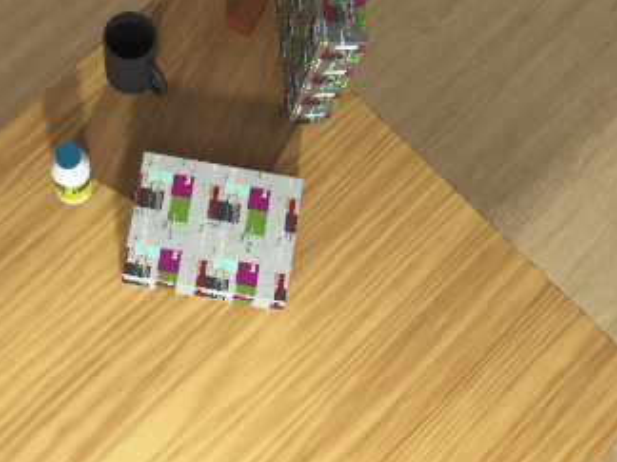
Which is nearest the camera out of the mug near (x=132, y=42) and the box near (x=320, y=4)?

The box.

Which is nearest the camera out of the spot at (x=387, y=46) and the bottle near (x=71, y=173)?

The bottle near (x=71, y=173).

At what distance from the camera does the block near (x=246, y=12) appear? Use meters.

1.49 metres.

